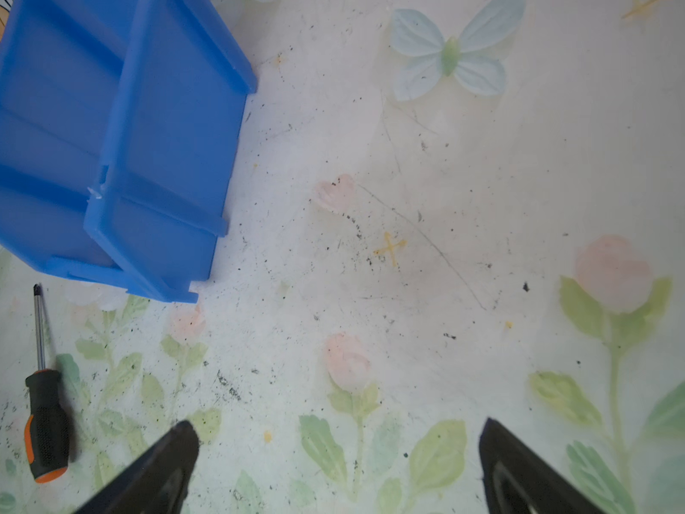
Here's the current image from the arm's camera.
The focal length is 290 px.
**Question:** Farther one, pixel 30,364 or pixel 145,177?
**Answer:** pixel 30,364

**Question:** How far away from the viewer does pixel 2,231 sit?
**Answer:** 22.5 centimetres

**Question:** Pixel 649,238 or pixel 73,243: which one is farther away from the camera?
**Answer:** pixel 73,243

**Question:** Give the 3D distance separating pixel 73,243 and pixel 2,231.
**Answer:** 4.9 centimetres

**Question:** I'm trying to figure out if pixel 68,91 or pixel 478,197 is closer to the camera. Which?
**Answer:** pixel 478,197

